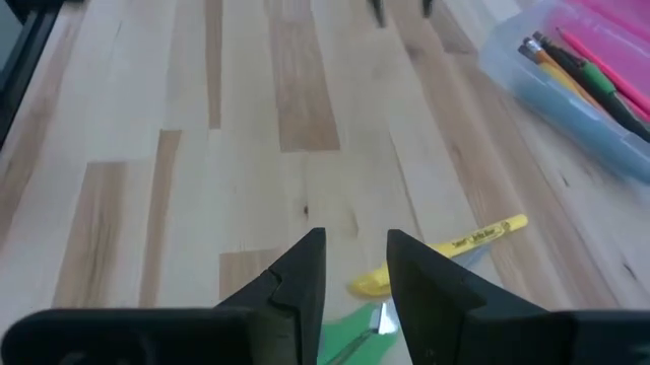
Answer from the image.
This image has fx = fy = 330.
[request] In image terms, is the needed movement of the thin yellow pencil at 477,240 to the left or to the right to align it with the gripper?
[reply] Left.
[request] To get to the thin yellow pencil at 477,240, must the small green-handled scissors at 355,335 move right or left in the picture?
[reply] Right.
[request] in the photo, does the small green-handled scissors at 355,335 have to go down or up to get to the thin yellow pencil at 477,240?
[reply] Up.
